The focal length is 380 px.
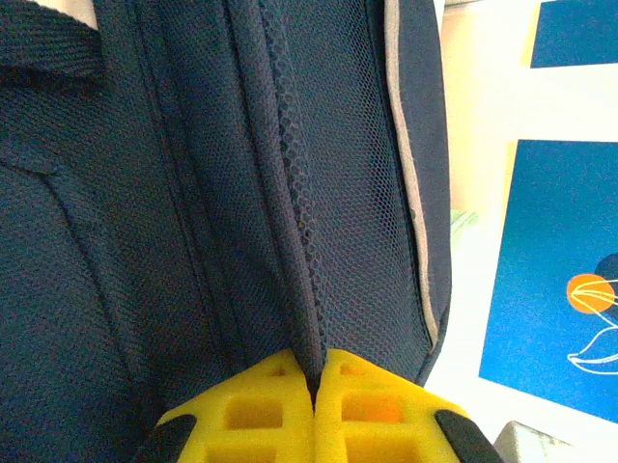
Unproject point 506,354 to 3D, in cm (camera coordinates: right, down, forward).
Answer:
(33.6, 21.1, 64.3)

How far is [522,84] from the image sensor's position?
0.596m

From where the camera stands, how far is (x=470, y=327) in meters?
0.670

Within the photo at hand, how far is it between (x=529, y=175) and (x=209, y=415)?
0.665 metres

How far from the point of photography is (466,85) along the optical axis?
638 millimetres

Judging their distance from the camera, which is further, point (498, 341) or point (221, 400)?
point (498, 341)

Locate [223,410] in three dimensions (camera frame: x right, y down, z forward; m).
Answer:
(-0.015, 0.031, 0.066)

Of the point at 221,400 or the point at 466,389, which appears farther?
the point at 466,389

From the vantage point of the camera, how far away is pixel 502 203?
62.6cm

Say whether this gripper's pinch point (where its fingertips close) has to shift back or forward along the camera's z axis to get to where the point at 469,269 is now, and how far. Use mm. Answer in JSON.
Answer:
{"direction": "forward", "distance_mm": 565}

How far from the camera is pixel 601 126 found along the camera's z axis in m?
0.549

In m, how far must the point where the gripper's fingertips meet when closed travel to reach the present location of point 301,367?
0.014

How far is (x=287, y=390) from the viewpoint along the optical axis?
0.071 metres

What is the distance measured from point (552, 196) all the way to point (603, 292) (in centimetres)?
16.1

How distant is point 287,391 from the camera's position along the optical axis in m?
0.071

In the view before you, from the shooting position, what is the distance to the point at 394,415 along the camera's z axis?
0.070 m

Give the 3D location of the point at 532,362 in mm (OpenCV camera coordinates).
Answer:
(370, 218, 623)

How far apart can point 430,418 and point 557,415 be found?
2.369 ft

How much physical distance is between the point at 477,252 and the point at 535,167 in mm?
163

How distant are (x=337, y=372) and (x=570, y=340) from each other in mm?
671

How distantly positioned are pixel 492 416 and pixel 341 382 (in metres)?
0.734

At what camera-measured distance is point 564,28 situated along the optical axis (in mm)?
562

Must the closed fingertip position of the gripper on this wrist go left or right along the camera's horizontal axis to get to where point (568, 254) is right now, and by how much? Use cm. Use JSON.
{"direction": "right", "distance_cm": 40.0}

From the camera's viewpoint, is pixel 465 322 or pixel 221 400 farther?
pixel 465 322

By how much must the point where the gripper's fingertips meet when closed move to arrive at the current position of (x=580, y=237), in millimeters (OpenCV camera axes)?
(413, -24, 481)
